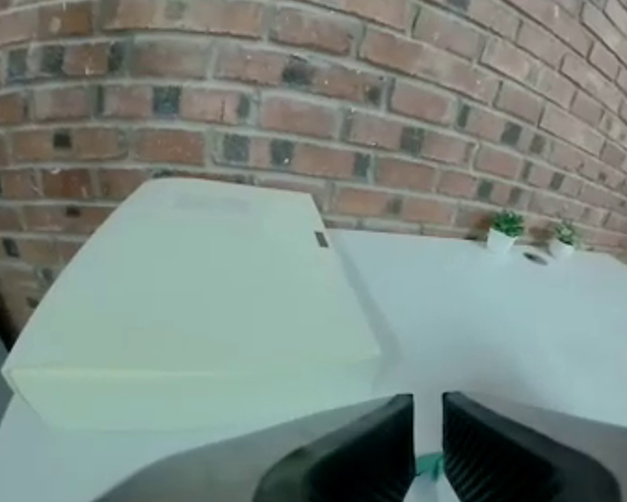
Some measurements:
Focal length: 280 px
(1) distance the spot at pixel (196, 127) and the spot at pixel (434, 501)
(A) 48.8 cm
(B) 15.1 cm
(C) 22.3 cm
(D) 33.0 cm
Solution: (A)
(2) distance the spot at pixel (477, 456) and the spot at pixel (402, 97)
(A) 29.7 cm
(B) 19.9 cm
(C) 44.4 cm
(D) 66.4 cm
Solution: (C)
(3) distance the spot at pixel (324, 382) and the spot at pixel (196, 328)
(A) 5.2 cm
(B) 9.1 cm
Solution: (B)
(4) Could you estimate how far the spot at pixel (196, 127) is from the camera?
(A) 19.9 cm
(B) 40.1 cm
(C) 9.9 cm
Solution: (B)
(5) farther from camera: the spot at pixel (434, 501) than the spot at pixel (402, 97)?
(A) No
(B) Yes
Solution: (A)
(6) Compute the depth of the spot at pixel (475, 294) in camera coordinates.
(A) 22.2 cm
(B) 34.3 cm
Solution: (B)
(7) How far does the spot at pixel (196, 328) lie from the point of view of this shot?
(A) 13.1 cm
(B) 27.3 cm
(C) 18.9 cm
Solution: (C)
